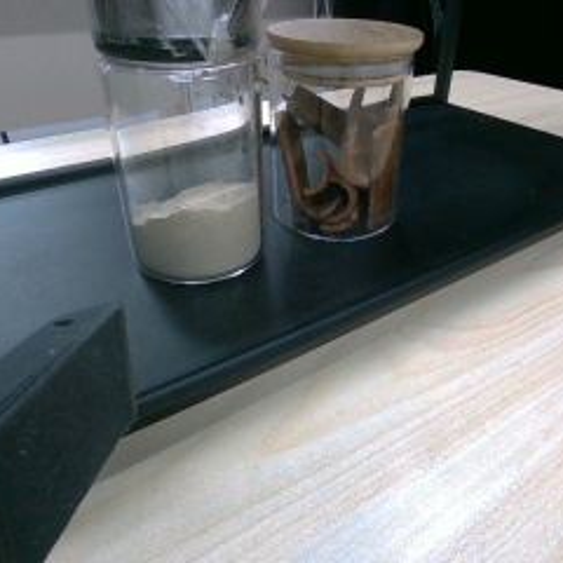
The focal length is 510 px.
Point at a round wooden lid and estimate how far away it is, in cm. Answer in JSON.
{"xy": [341, 41], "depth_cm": 20.2}
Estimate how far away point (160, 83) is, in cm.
16.5
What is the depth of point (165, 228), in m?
0.20
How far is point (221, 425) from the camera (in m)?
0.16
